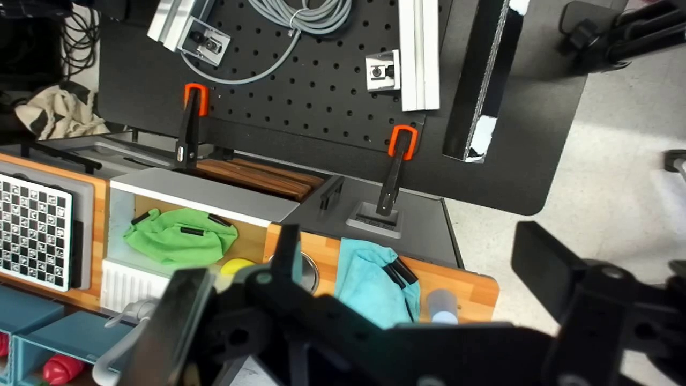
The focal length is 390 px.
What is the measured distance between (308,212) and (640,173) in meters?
0.928

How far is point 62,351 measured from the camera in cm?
65.9

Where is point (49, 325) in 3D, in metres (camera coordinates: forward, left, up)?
(0.726, 0.542, -0.242)

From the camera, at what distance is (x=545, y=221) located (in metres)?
1.141

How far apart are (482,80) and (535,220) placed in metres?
0.838

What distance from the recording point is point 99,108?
0.584m

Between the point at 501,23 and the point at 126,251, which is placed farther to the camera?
the point at 126,251

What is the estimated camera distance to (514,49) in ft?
1.451

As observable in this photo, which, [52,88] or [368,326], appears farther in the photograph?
[52,88]

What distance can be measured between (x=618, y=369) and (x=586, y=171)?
3.936 ft

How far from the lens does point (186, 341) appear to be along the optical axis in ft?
0.290

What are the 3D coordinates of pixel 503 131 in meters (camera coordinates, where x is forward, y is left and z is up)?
(0.479, -0.194, 0.077)

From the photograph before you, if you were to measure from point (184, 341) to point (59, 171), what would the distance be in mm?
888

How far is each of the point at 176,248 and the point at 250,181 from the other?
0.221 metres

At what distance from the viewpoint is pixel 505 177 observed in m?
0.490

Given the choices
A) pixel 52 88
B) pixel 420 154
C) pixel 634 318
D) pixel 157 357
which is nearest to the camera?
pixel 157 357

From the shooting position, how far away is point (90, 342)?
695mm

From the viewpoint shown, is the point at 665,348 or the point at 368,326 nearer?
the point at 368,326

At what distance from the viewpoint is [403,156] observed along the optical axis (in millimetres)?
484

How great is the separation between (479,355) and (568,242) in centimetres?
122.9

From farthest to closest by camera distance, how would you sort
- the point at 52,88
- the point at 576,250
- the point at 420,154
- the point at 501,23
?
the point at 52,88 → the point at 576,250 → the point at 420,154 → the point at 501,23

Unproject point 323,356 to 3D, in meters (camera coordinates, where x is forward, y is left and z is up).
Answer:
(0.087, 0.004, -0.036)

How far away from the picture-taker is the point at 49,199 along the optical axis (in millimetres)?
751
